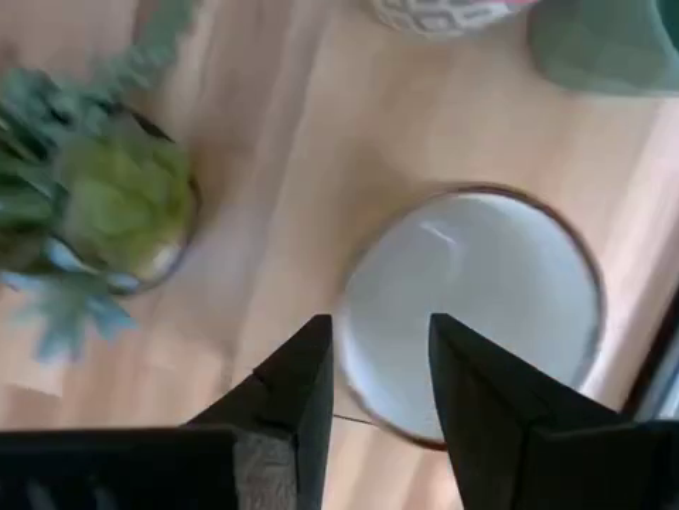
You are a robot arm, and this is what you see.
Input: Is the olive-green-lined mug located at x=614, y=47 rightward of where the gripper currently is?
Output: Yes.
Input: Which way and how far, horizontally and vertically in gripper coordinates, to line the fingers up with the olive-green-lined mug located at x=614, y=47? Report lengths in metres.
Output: 0.099 m right and 0.071 m up.
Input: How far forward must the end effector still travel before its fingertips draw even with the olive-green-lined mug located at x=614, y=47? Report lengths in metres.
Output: 0.105 m.
